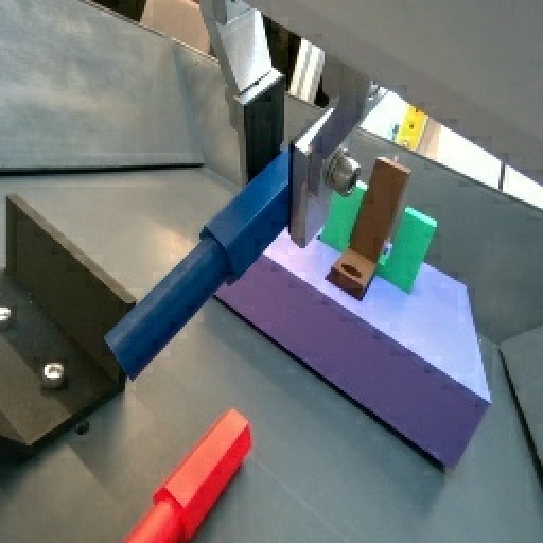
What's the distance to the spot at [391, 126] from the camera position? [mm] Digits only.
2182
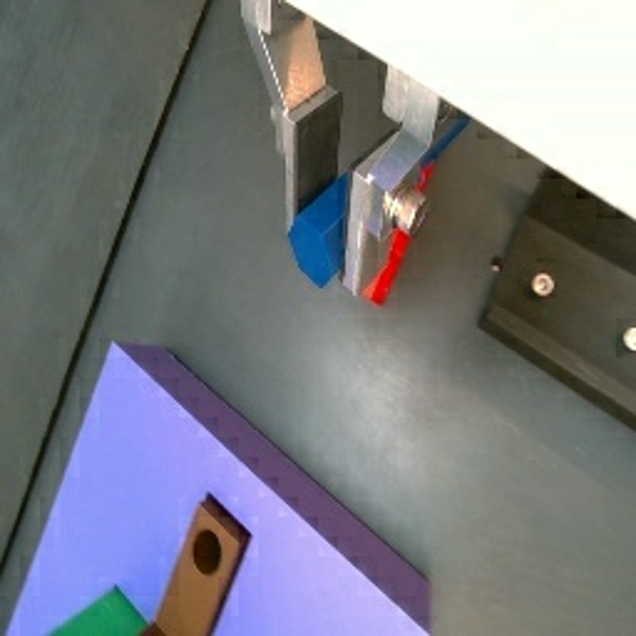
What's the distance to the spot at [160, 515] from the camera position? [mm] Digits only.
240
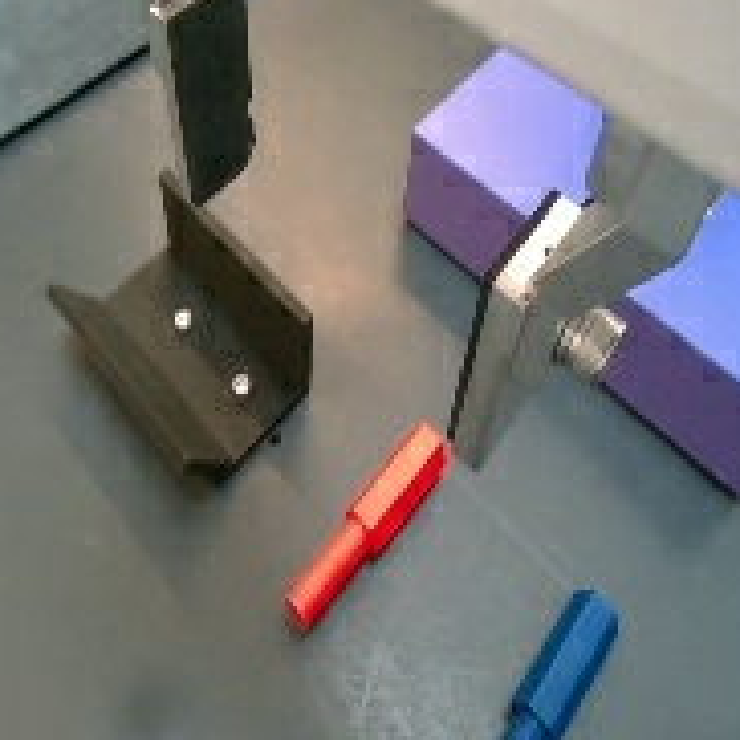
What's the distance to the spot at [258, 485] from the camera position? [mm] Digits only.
328
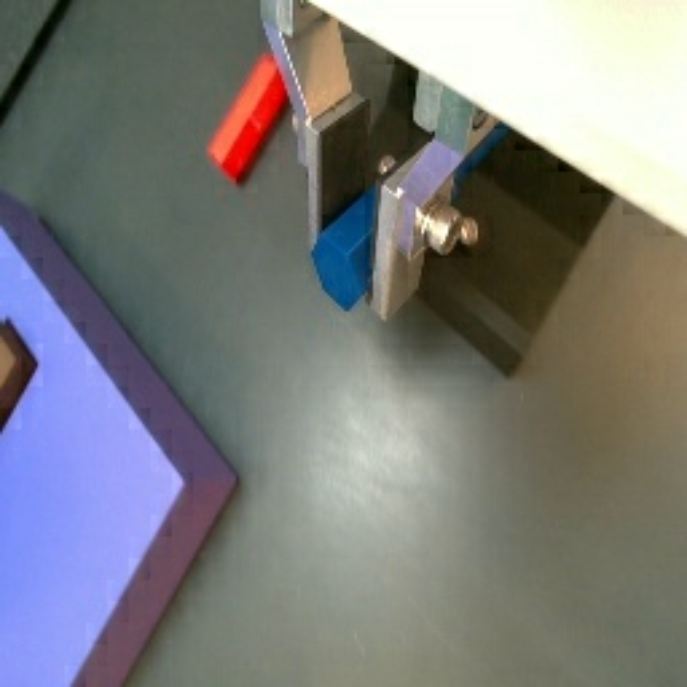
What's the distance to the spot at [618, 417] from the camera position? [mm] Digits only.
191
